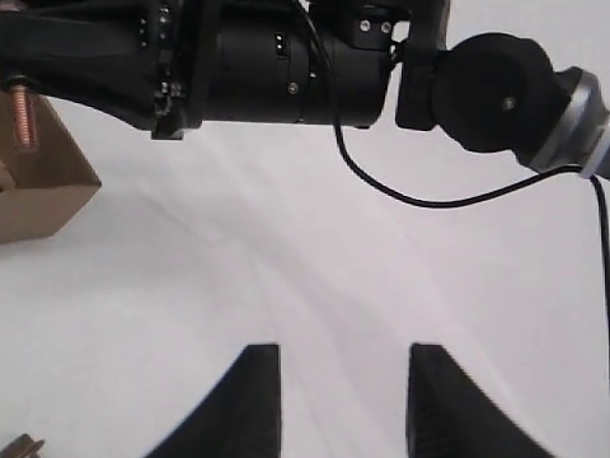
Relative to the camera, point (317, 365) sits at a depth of 19.6 in.
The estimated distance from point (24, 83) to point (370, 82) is 5.9 in.
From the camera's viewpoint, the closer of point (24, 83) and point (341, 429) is point (24, 83).
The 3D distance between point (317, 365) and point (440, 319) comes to 11.6 in.
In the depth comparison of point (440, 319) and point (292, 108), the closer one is point (292, 108).
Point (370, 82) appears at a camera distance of 11.8 in.
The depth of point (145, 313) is 15.6 in.
